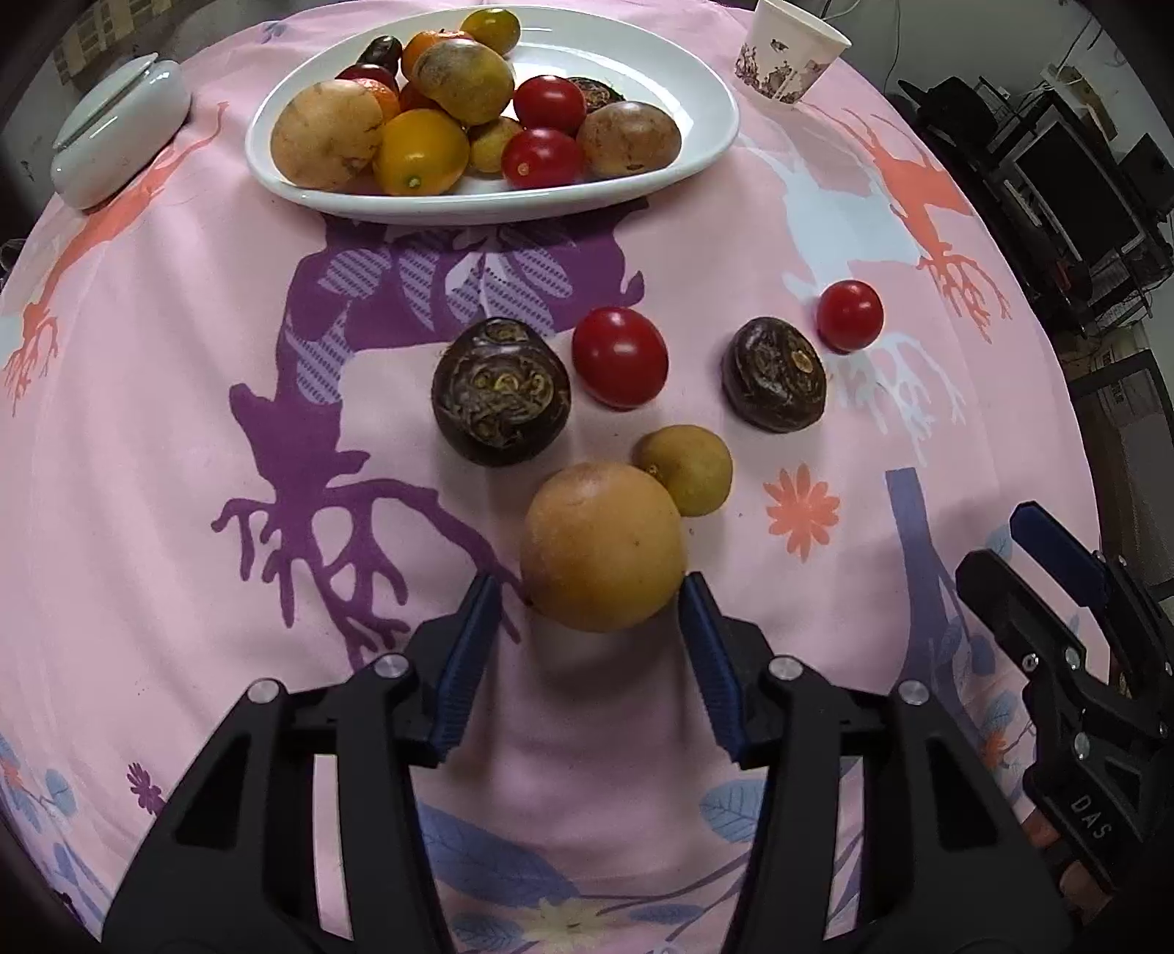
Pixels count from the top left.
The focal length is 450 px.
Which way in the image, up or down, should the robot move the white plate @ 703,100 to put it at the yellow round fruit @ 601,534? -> down
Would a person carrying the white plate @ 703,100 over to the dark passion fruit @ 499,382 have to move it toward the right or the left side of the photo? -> left
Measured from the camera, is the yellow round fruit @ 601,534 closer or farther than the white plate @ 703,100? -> closer
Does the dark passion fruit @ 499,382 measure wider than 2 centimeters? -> Yes
